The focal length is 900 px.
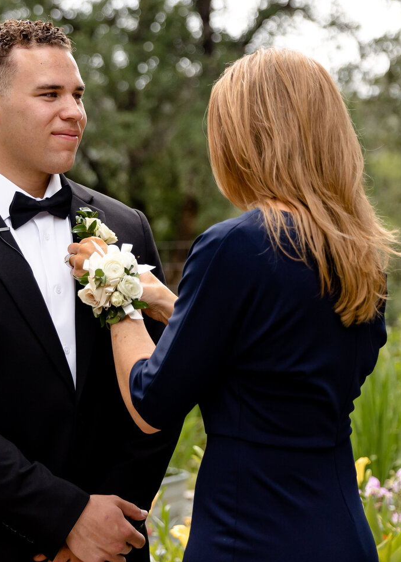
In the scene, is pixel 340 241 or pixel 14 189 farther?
pixel 14 189

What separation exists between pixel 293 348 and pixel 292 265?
6.6 inches

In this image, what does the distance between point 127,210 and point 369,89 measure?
1801 centimetres

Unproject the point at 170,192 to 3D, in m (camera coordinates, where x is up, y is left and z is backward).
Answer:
(1.92, 0.64, -19.40)

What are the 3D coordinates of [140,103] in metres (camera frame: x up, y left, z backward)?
(3.49, 1.18, -17.56)

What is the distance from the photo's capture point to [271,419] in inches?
73.2

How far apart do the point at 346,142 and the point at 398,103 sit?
1857cm

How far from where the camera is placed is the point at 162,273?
2.66m

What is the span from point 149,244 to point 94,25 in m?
16.3

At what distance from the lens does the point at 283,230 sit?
183cm

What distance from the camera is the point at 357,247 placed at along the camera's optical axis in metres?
1.88

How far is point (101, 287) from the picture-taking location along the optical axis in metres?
2.07

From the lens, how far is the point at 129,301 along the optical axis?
6.86 feet

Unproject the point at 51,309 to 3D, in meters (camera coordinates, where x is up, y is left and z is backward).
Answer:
(-0.07, 0.37, -2.22)

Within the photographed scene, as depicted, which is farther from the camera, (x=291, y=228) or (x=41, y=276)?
(x=41, y=276)

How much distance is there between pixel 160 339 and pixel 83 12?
17.5 metres

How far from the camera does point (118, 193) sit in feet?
63.8

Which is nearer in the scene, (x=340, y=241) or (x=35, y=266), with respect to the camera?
(x=340, y=241)

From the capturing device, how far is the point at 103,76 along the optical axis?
1759 centimetres

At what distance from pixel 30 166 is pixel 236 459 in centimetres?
91

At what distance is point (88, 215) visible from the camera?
2285 mm
